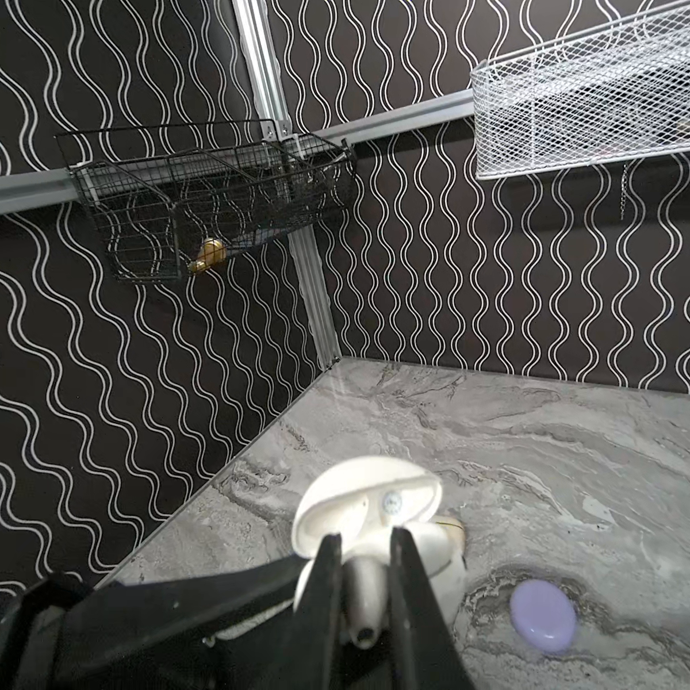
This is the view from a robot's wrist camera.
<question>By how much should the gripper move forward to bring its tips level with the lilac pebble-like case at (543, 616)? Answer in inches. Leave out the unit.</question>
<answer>4.6</answer>
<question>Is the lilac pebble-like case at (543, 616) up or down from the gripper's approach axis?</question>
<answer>down</answer>
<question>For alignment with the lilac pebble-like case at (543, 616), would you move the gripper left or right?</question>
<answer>right</answer>
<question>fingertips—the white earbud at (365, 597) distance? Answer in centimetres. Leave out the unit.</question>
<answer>1.0</answer>
